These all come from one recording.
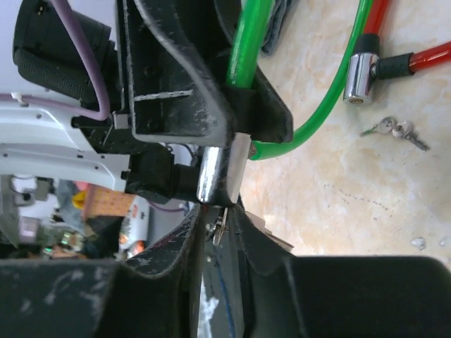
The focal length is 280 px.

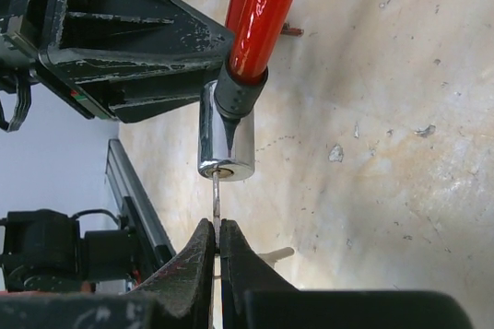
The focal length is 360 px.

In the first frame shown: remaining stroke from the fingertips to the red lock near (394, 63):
0.123 metres.
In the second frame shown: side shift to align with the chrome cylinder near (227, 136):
Right by 0.002 metres.
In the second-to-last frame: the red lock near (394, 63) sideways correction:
Right by 0.137 metres.
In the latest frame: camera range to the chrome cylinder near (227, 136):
0.148 metres.
